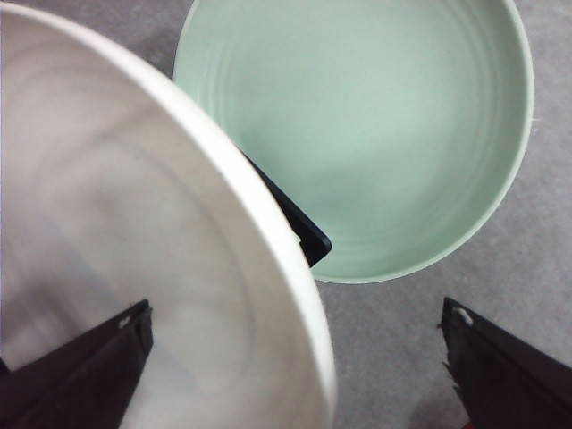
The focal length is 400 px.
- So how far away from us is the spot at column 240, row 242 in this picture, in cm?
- About 12.2 centimeters
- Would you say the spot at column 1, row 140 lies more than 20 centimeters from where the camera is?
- No
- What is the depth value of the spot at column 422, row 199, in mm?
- About 238 millimeters
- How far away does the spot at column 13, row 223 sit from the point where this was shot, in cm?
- About 16.3 centimeters
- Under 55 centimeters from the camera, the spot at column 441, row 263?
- Yes
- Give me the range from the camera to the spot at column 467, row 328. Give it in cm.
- About 10.5 centimeters
